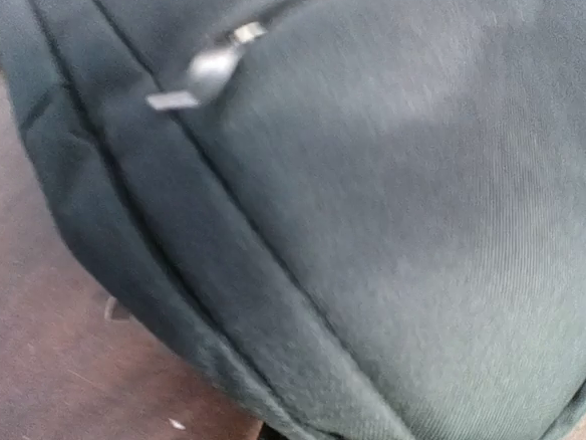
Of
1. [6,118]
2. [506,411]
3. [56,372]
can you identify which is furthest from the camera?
[6,118]

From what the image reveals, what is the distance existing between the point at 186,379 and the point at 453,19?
13.6 centimetres

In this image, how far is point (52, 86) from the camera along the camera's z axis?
61 millimetres

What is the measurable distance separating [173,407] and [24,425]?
71mm

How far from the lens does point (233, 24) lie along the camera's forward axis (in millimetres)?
62

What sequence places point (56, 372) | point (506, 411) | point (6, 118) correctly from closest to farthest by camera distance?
point (506, 411) → point (56, 372) → point (6, 118)

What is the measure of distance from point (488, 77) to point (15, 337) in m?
0.18

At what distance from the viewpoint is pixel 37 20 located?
0.06 metres

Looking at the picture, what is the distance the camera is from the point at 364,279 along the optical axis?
0.05 meters

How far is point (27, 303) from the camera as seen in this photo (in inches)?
4.20

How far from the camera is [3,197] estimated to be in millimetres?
118

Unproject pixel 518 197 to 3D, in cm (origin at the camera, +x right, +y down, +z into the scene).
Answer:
(4.3, -0.5, 5.5)

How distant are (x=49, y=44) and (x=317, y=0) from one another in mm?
67

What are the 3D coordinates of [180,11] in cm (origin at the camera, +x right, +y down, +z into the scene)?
(-2.5, -4.6, 6.2)

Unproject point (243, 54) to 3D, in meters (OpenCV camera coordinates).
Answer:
(-0.009, -0.032, 0.059)

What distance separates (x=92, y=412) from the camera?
9.8 centimetres

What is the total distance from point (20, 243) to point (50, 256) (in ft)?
0.06

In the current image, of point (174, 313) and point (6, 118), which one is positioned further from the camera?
point (6, 118)

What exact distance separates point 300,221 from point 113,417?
110 millimetres

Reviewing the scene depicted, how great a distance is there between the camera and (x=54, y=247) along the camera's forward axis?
11.6 cm

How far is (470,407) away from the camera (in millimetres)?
48

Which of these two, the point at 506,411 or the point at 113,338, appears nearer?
the point at 506,411

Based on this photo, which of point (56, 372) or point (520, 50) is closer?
point (520, 50)
